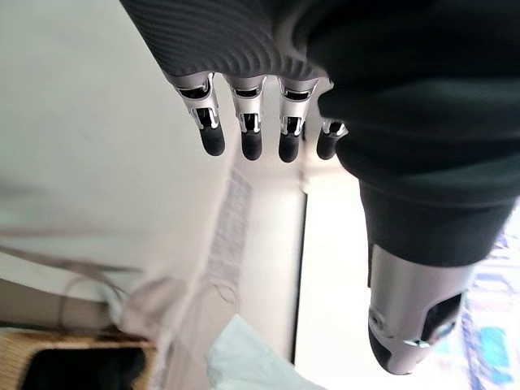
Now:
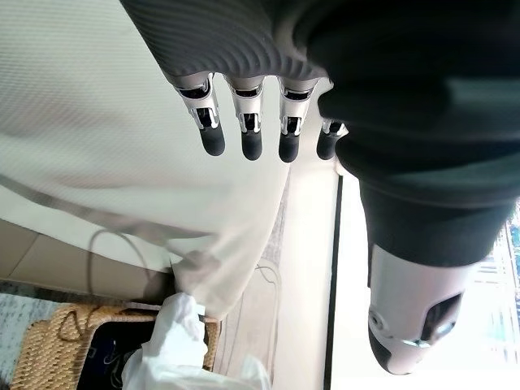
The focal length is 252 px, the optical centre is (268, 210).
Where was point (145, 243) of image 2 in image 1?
[79, 276]
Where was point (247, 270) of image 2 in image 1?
[184, 297]
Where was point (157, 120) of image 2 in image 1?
[78, 184]
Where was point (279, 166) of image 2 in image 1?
[208, 206]
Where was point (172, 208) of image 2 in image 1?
[99, 249]
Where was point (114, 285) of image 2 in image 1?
[48, 315]
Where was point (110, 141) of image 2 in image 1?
[36, 202]
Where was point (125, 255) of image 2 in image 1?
[59, 287]
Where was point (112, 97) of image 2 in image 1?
[37, 171]
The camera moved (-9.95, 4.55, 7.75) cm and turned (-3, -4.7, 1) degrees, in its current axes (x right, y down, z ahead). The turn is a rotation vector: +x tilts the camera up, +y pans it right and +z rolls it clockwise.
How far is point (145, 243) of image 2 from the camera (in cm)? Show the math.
Same point in image 1: (79, 276)
Lens distortion: small
With the camera's turn undone = (79, 276) rotated by (3, 4.7, -1) degrees = (112, 262)
Parallax in x = 112 - 145 = -33 px
Pixels from centre = 112 - 268 = -156 px
Depth = (focal length · move right - pixels from centre · move ahead) / parallax = (252 · (-9.95) - (-156) · 7.75) / (-33) = (-2507.4 - (-1209)) / (-33) = -1298.4 / (-33) = 39.3 cm
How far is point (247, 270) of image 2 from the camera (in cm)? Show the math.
Same point in image 1: (184, 297)
Lens distortion: small
With the camera's turn undone = (184, 297) rotated by (3, 4.7, -1) degrees = (209, 282)
Parallax in x = 209 - 247 = -38 px
Pixels from centre = 209 - 268 = -59 px
Depth = (focal length · move right - pixels from centre · move ahead) / parallax = (252 · (-9.95) - (-59) · 7.75) / (-38) = (-2507.4 - (-457.25)) / (-38) = -2050.15 / (-38) = 54.0 cm
